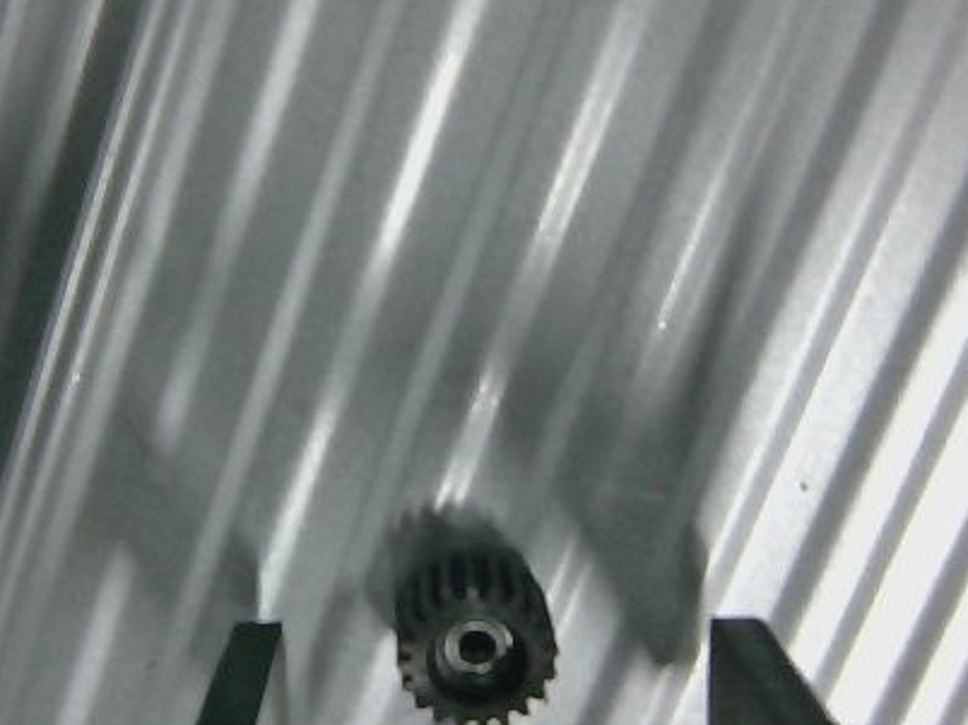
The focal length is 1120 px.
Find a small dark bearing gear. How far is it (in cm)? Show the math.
Pixel: (473, 622)
Edges: (453, 547), (492, 721)
Apparent size = sqrt((492 - 453)^2 + (721 - 547)^2) = 178 px
Physical size: about 2.3 cm
Depth = focal length * physical size / apparent size = 1120 * 2.3 / 178 = 14.5 cm
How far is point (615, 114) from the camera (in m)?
0.145
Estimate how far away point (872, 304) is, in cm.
15.1
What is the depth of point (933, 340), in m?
0.152
